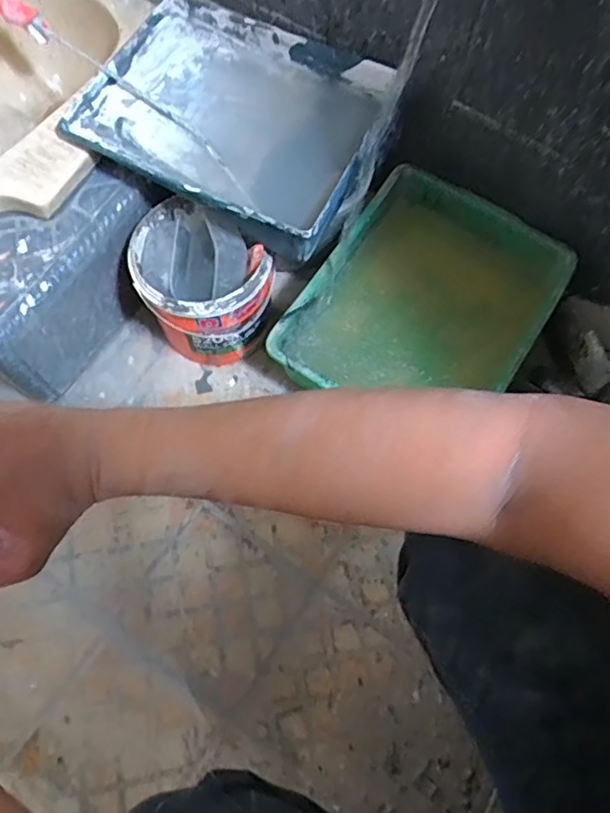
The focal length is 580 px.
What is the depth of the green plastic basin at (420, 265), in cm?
83.3
